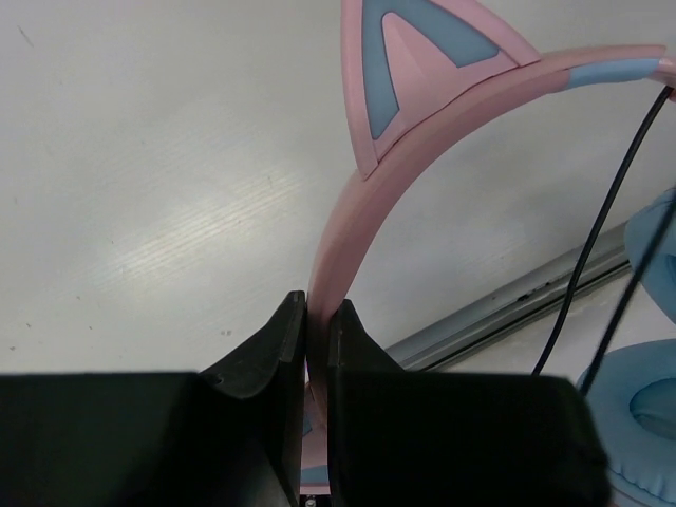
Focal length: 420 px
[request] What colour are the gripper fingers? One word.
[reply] Black
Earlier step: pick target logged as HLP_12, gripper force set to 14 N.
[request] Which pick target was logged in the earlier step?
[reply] The logged pick target was HLP_12.
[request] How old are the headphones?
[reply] The photo can't show how old they are.
[request] what is distance of the pink cat-ear headband at (x=423, y=138) to the camera
(in centimeters)
[reply] 10.3
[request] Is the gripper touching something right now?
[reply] Yes, its jaws are closed around a curved band.
[request] What's the distance to the surface at (x=669, y=283) from the camera position (centimeters)?
[reply] 15.2
